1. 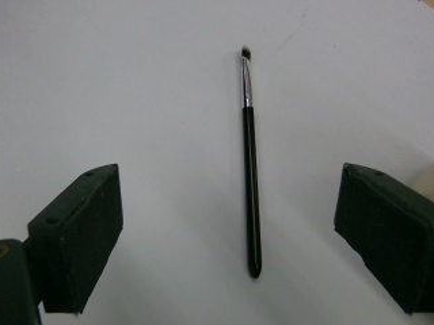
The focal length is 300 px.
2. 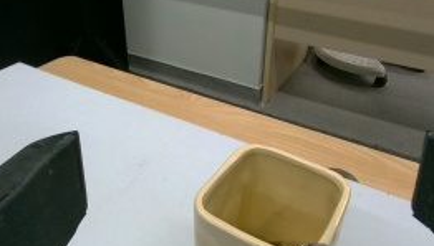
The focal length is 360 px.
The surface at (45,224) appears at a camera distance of 7.4 centimeters.
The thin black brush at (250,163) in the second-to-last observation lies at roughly 17.6 centimeters from the camera.
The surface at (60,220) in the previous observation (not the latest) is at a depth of 6.4 centimeters.
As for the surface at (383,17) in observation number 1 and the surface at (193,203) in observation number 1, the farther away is the surface at (383,17) in observation number 1.
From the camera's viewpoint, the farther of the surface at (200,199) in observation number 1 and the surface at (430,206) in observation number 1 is the surface at (200,199) in observation number 1.
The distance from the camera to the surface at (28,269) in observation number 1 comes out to 5.9 centimeters.
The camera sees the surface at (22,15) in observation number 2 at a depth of 134.0 centimeters.
